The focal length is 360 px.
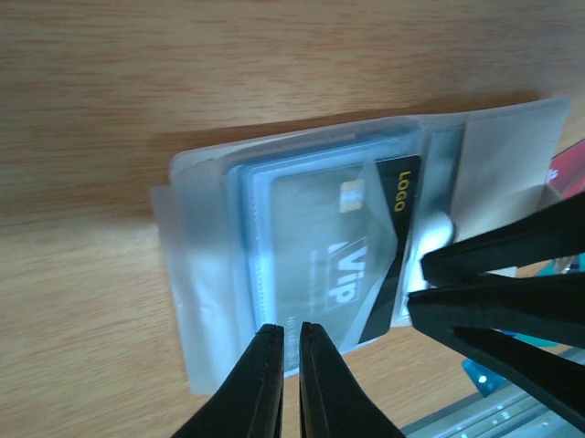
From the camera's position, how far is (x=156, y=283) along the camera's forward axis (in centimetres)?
11.6

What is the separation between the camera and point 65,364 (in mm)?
117

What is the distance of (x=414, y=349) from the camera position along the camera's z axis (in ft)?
0.679

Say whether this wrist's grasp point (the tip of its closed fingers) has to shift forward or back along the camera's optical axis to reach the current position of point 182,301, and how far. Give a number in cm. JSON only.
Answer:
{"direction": "forward", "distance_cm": 2.5}

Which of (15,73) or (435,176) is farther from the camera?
(435,176)

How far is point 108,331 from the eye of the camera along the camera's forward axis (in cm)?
11.8

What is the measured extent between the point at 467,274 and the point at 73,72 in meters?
0.132

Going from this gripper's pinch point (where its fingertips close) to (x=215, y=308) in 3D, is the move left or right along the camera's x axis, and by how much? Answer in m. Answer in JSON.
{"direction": "left", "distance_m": 0.026}

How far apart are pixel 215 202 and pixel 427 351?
17.7cm

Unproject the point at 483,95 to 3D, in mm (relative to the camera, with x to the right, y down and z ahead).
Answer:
(73, -46, 133)

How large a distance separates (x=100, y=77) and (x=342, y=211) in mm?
76

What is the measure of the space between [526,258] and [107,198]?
12.6cm

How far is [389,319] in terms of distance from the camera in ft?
0.513

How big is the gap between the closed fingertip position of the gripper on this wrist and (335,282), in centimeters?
4.0

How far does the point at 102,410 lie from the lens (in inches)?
5.25

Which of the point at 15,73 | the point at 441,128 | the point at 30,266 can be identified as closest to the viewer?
the point at 15,73

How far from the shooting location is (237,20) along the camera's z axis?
0.291 ft

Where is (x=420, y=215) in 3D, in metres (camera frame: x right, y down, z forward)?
(0.050, 0.000, 0.136)

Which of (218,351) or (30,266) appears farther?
(218,351)

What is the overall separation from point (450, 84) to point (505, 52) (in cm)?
2.6

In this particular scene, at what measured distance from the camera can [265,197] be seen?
0.336 feet

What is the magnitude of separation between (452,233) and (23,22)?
150 mm

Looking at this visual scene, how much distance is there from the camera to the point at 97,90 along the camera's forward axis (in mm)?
84

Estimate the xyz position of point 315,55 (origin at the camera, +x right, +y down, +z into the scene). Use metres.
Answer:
(0.007, -0.046, 0.101)

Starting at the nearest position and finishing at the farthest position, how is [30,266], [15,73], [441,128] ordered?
[15,73], [30,266], [441,128]

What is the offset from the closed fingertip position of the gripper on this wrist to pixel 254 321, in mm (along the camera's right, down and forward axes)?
(-13, 3, 29)
